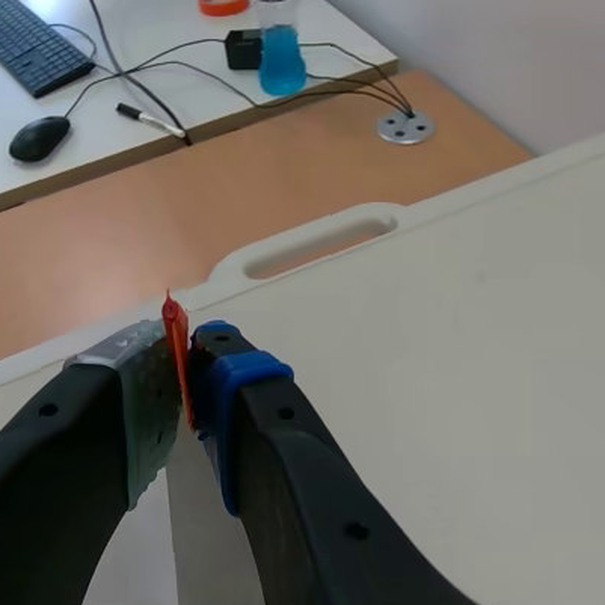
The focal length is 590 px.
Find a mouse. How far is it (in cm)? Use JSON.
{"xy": [33, 142], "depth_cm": 80.8}
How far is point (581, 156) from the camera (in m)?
0.38
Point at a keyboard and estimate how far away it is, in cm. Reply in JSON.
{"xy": [41, 59], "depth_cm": 96.5}
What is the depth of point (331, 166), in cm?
74.3
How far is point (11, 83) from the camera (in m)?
0.96
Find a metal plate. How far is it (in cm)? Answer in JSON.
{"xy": [400, 130], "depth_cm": 76.8}
